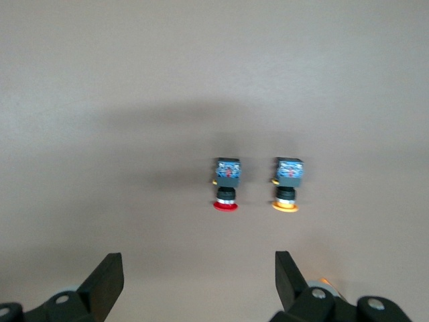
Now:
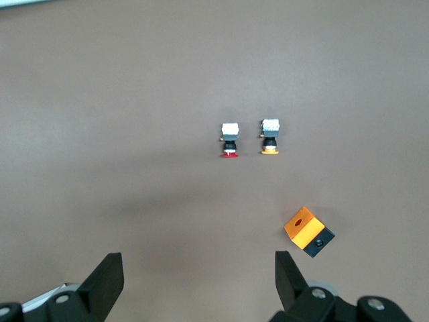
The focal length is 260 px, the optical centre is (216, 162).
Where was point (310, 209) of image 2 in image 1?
[330, 282]
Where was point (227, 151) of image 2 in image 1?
[222, 202]
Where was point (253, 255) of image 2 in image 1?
out of view
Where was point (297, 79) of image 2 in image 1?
[338, 101]
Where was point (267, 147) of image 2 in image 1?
[281, 201]
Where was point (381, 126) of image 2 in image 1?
out of view
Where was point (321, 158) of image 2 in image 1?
[357, 218]
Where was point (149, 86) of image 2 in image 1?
[110, 92]
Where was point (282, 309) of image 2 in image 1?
on the gripper
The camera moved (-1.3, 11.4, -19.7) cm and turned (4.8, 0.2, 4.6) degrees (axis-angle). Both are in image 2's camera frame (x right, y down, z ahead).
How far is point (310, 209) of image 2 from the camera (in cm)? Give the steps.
Same point in image 1: (330, 282)
Lens distortion: small
With the camera's turn undone = (330, 282) rotated by (-4.8, -0.2, -4.6) degrees = (344, 299)
Shift in y = 299 - 209 = 90 px
Pixels from centre = 299 - 162 = 137 px
Depth = (focal length · move down - pixels from centre · move ahead) / shift = (260 · 11.4 - 137 · (-19.7)) / 90 = (2964 - (-2698.9)) / 90 = 5662.9 / 90 = 62.9 cm
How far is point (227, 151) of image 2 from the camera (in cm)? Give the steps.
Same point in image 1: (222, 202)
Lens distortion: small
With the camera's turn undone = (222, 202) rotated by (-4.8, -0.2, -4.6) degrees = (225, 224)
Shift in y = 224 - 151 = 73 px
Pixels from centre = 224 - 162 = 62 px
Depth = (focal length · move down - pixels from centre · move ahead) / shift = (260 · 11.4 - 62 · (-19.7)) / 73 = (2964 - (-1221.4)) / 73 = 4185.4 / 73 = 57.3 cm
